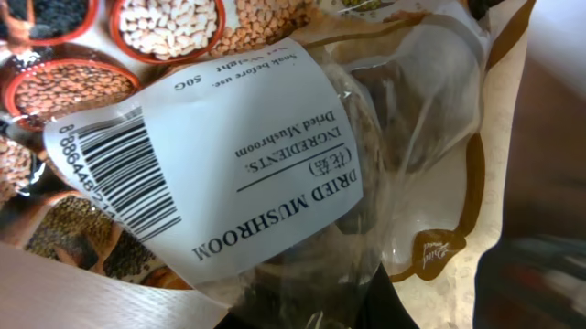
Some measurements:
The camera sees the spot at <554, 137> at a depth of thirty centimetres.
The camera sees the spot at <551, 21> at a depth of twenty-seven centimetres.
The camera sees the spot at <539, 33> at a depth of twenty-eight centimetres.
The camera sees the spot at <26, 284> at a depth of twenty-two centimetres.
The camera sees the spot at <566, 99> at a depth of thirty centimetres.
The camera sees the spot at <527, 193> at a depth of twenty-nine centimetres.
